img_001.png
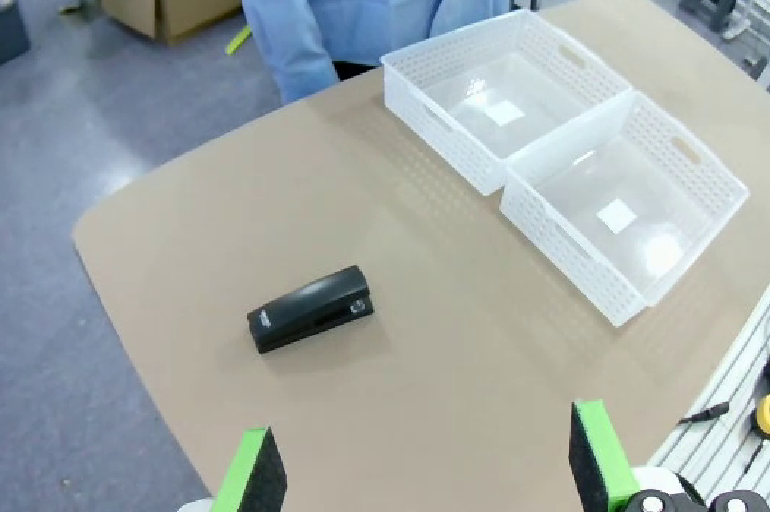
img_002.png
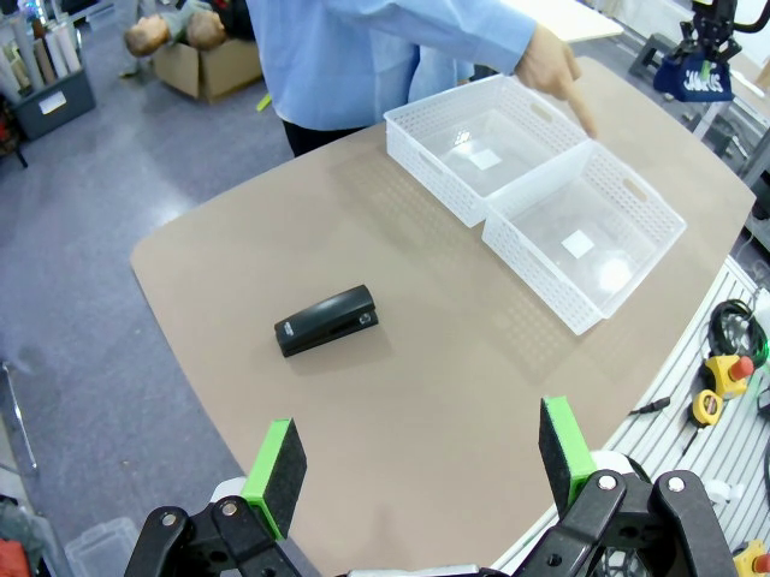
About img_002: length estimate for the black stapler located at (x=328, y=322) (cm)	11
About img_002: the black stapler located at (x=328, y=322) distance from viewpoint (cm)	48
